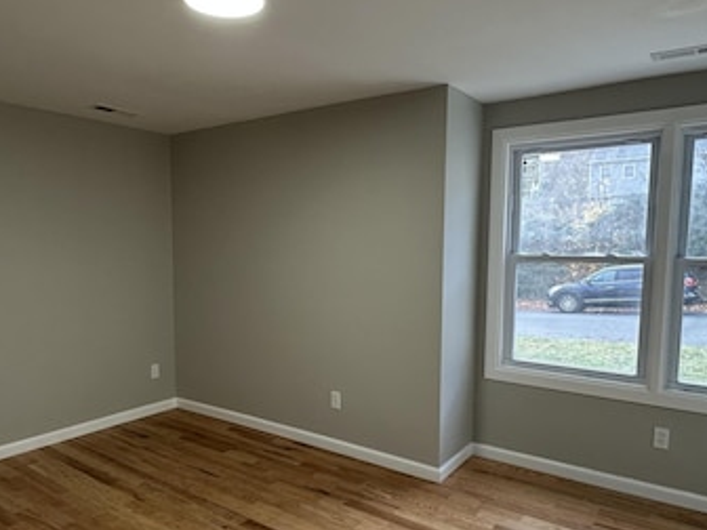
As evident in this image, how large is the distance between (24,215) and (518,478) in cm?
363

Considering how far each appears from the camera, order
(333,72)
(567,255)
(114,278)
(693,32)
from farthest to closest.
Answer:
1. (114,278)
2. (567,255)
3. (333,72)
4. (693,32)

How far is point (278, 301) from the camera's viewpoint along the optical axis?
3.95 meters

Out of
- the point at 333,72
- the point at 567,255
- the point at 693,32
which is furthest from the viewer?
the point at 567,255

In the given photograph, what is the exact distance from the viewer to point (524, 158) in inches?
142

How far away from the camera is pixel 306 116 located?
12.3ft

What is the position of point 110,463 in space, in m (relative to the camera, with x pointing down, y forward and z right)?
(1.31, 3.37, -1.60)

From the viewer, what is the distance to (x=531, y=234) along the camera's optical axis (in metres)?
3.59

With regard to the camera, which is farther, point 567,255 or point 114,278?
point 114,278

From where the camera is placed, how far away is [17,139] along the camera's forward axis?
3.50 metres

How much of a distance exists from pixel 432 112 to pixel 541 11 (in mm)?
1036

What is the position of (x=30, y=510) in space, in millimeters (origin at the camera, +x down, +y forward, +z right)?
(1328, 2731, -1753)

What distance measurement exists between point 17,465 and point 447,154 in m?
3.31

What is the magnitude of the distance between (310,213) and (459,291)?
113 centimetres

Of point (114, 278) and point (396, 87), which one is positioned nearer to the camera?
point (396, 87)

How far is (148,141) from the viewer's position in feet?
14.3

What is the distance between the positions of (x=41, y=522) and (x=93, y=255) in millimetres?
1971

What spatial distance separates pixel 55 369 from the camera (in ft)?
12.2

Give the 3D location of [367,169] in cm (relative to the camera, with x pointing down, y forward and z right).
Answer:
(-59, 348, 7)

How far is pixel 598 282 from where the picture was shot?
337 centimetres

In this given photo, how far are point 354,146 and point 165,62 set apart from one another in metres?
1.27

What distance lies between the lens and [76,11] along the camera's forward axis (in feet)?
6.94

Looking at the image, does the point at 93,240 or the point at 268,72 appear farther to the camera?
the point at 93,240
